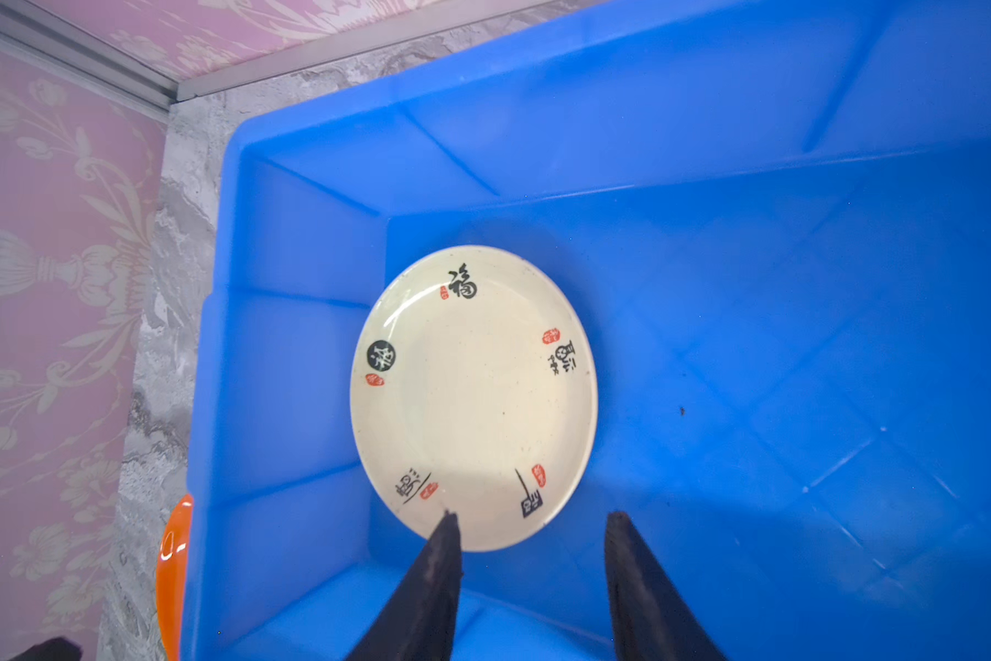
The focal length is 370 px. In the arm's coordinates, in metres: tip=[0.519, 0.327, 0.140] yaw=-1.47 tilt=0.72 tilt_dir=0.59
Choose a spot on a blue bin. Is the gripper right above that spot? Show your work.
Blue bin: at (772, 180)
Where the gripper would land: (608, 462)
Error right in the picture ≈ 0.080 m
Error up in the picture ≈ 0.123 m
Picture right, in the arm's axes = (cos(yaw), sin(yaw)) = (cos(-1.47), sin(-1.47)) = (0.101, -0.995)
Picture up, in the arm's axes = (-sin(yaw), cos(yaw)) = (0.995, 0.101)
Move = error right × picture right + error up × picture up = 0.080 × (0.101, -0.995) + 0.123 × (0.995, 0.101) = (0.130, -0.067) m
Goal = tip + move = (0.519, 0.327) + (0.130, -0.067) = (0.649, 0.260) m
Length of the move = √(0.130² + (-0.067)²) = 0.146 m
Lined up (within 0.02 m)? 0.146 ≥ 0.02, so no
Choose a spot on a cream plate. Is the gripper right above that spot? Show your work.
Cream plate: at (475, 389)
Where the gripper would land: (608, 462)
Error right in the picture ≈ -0.074 m
Error up in the picture ≈ 0.035 m
Picture right, in the arm's axes = (cos(yaw), sin(yaw)) = (cos(-1.47), sin(-1.47)) = (0.101, -0.995)
Picture up, in the arm's axes = (-sin(yaw), cos(yaw)) = (0.995, 0.101)
Move = error right × picture right + error up × picture up = -0.074 × (0.101, -0.995) + 0.035 × (0.995, 0.101) = (0.027, 0.077) m
Goal = tip + move = (0.519, 0.327) + (0.027, 0.077) = (0.546, 0.404) m
Length of the move = √(0.027² + 0.077²) = 0.082 m
Lined up (within 0.02 m)? 0.082 ≥ 0.02, so no
